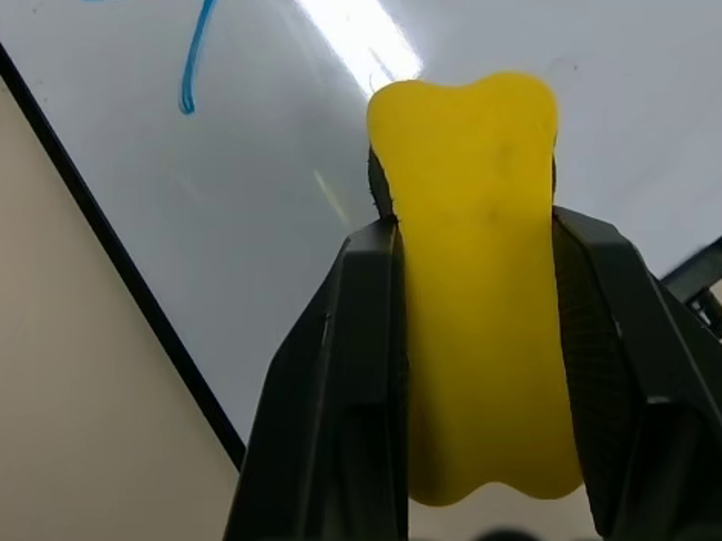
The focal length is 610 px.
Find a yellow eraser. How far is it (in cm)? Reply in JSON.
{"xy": [462, 150], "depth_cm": 9.3}
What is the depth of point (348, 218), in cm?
16.3
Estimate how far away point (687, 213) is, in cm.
16.6
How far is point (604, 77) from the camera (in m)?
0.17
